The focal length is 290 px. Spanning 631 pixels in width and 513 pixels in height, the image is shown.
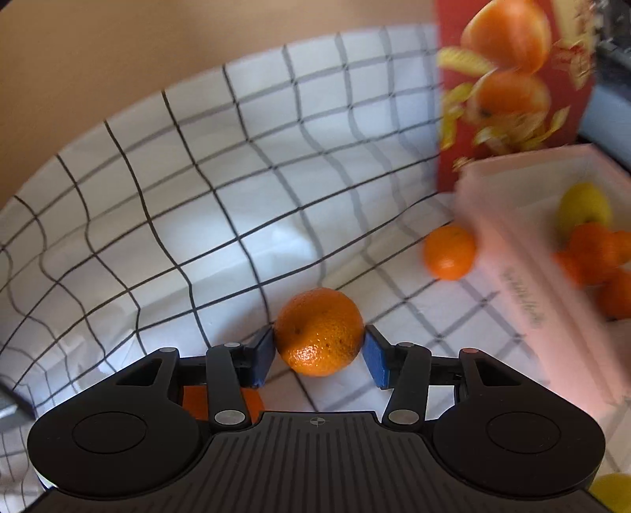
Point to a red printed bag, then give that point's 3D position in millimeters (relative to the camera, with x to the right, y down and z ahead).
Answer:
(513, 79), at (169, -154, 173)

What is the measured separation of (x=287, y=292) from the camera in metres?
0.207

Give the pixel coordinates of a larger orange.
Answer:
(195,400)

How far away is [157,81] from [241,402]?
0.692 ft

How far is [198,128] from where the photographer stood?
0.197 metres

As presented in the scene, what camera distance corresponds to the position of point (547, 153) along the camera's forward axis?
7.89 inches

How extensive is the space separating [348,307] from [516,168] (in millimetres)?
199

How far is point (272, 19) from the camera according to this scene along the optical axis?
165 mm

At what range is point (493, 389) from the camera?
0.210 ft

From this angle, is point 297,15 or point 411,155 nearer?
point 297,15

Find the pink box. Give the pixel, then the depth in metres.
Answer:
(525, 284), 0.161 metres

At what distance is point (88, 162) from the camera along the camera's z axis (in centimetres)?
16.7

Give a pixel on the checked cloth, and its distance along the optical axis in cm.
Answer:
[221,205], 18.8 cm

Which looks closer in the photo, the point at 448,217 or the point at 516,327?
the point at 516,327

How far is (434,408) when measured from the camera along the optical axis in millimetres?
155

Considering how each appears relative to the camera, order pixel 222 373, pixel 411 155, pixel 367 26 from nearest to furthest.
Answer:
pixel 222 373
pixel 367 26
pixel 411 155

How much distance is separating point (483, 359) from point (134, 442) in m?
0.102

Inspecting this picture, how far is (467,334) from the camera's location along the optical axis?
18.5 centimetres

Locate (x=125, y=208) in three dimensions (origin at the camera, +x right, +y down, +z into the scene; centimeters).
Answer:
(-13.6, -3.7, 17.8)

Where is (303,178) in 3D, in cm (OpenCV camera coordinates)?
(-0.9, -6.1, 21.4)

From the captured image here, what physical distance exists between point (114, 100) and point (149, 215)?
0.306ft

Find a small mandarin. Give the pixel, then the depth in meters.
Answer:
(450, 253), 0.198 meters
